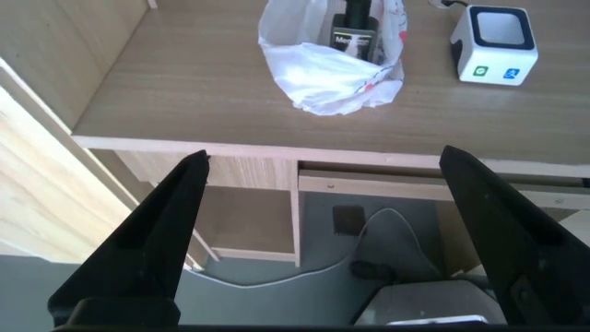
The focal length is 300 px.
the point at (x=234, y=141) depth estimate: 41.3 cm
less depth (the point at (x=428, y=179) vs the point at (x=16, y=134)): the point at (x=16, y=134)
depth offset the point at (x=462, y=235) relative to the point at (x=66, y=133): 52.2 cm
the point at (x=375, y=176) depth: 50.6 cm
